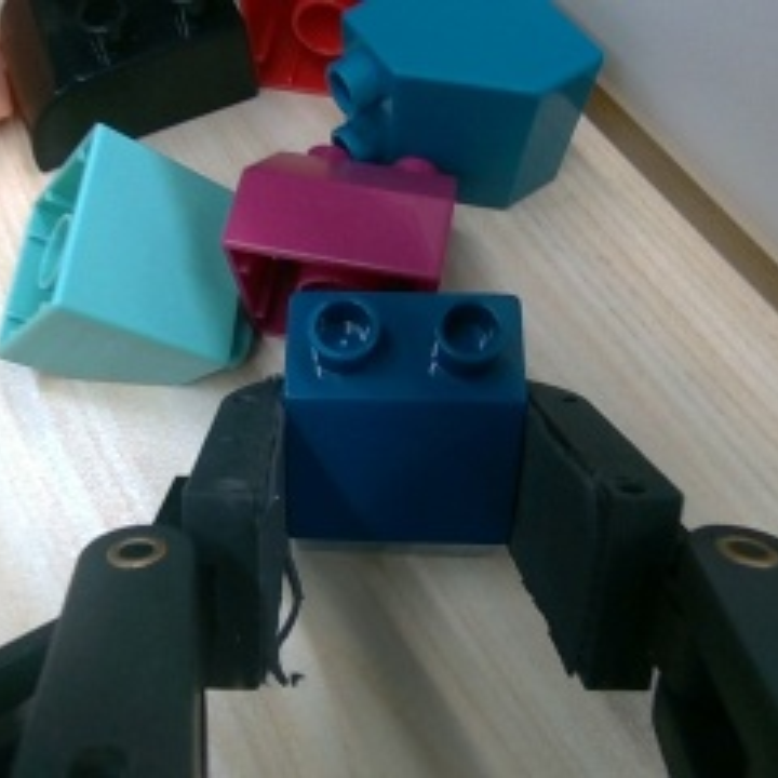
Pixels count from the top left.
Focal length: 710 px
width (the teal-blue brick at pixel [406, 387]) - 27 mm
